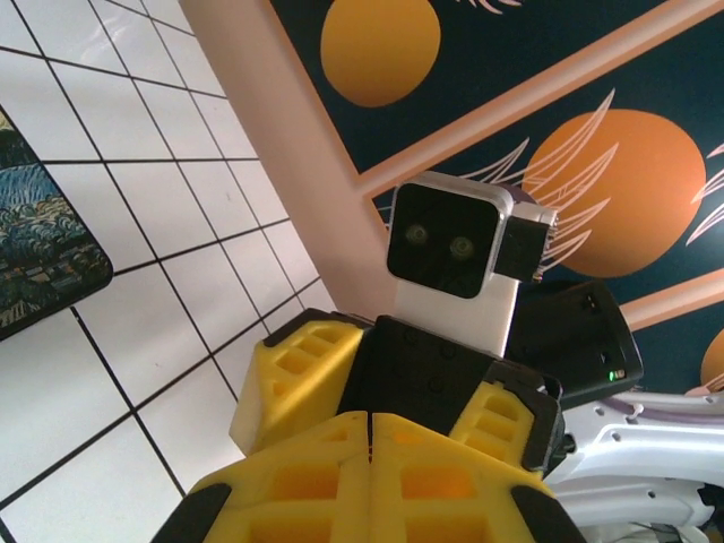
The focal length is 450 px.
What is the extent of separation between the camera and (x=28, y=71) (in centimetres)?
36.8

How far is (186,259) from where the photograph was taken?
0.44 m

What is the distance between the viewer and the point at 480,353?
174 mm

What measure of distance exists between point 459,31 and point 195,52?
378 mm

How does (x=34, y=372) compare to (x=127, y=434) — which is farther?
(x=127, y=434)

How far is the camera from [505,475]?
0.217ft

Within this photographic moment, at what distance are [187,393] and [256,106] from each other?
505mm

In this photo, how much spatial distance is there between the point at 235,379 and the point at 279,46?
1.721 feet

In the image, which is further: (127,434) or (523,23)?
(523,23)

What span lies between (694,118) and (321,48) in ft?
1.72

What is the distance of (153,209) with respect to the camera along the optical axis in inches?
16.94

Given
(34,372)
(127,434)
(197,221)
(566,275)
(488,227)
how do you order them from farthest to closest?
(566,275), (197,221), (127,434), (34,372), (488,227)

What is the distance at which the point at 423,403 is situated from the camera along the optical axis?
18.0cm

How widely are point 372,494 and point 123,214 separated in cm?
40.4

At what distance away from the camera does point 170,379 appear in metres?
0.37

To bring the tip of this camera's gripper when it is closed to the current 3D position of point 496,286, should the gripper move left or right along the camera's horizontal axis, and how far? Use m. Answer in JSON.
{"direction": "right", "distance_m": 0.051}

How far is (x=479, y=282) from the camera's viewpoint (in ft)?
0.56

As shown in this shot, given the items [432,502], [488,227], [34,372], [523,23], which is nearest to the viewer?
[432,502]

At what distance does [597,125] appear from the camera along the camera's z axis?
0.61 m

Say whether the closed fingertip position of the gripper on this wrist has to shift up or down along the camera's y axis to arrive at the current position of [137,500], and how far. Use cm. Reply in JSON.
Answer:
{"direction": "down", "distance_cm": 12.0}

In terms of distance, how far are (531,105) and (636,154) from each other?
6.17 inches

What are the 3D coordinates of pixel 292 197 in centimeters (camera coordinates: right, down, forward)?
(-11.1, -12.6, 73.7)

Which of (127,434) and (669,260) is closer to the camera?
(127,434)

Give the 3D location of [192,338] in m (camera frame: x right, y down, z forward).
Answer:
(-0.152, 0.059, 0.407)

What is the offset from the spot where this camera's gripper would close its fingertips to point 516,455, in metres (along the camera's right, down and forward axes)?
(0.041, 0.015, 0.028)

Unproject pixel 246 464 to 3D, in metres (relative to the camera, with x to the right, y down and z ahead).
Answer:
(-0.018, 0.030, 0.070)

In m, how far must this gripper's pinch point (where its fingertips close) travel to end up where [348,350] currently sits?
0.07
